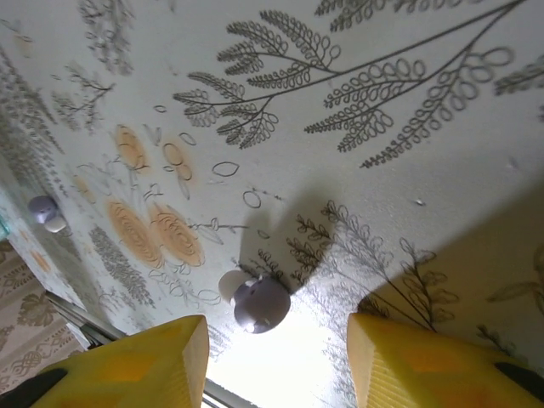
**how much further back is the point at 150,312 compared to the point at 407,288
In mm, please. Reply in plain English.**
Depth-wise, the point at 150,312 exceeds the point at 407,288 by 147 mm.

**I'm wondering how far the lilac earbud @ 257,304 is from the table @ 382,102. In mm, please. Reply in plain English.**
The direct distance between the table @ 382,102 and the lilac earbud @ 257,304 works out to 68 mm.

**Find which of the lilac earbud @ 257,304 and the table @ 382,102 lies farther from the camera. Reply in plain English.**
In terms of distance to the camera, between the lilac earbud @ 257,304 and the table @ 382,102 the larger belongs to the lilac earbud.

